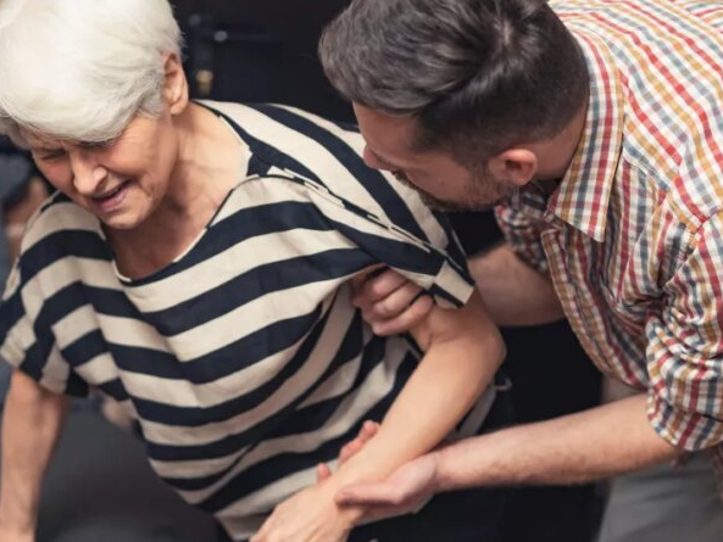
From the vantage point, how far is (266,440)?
1790 millimetres

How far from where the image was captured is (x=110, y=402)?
2.49 meters

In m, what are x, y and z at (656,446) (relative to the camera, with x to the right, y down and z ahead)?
(0.38, 0.22, 1.64)

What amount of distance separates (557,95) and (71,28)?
55 centimetres

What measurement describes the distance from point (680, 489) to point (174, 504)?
0.82 meters

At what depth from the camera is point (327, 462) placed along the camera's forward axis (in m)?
1.79

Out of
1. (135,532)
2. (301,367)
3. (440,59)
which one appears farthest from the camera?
(135,532)

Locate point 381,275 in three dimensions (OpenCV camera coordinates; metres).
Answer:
(0.02, 0.01, 1.64)

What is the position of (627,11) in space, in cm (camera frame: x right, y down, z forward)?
(32, -32, 157)

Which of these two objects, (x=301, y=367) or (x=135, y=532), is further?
(x=135, y=532)

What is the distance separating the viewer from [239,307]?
5.40ft

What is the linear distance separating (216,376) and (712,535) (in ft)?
2.77

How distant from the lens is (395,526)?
5.90 feet

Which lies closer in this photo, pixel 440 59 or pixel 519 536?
pixel 440 59

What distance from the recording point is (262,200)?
1.61m

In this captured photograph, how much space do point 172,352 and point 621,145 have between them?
651 mm

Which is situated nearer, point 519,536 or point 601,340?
point 601,340

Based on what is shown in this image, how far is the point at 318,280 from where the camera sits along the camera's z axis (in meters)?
1.61

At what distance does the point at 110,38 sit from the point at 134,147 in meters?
0.13

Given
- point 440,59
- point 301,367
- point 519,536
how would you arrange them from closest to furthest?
point 440,59 → point 301,367 → point 519,536

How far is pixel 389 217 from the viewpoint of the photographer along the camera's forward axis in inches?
63.5

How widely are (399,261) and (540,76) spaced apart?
0.33 meters

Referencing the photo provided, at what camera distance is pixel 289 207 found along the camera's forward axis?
1598 millimetres
